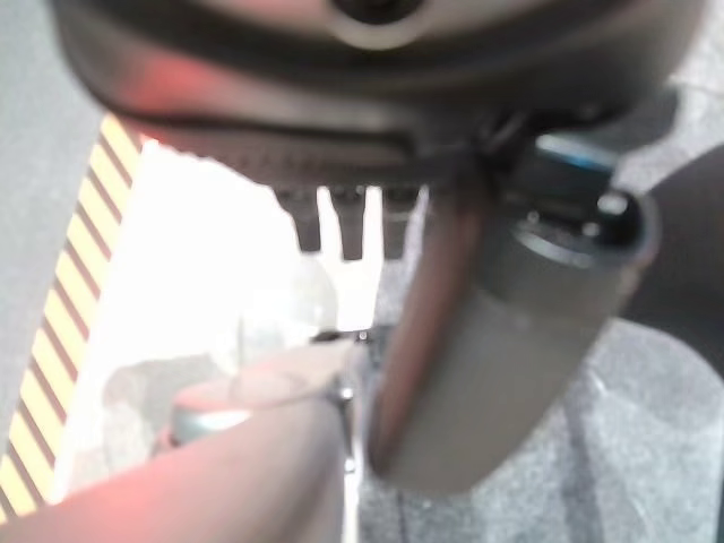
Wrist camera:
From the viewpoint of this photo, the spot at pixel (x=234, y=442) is 104 millimeters away.
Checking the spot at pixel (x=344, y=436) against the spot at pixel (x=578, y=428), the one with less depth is the spot at pixel (x=344, y=436).
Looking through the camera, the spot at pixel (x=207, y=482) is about 114 millimeters away.
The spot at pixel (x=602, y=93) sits 46 millimeters from the camera.
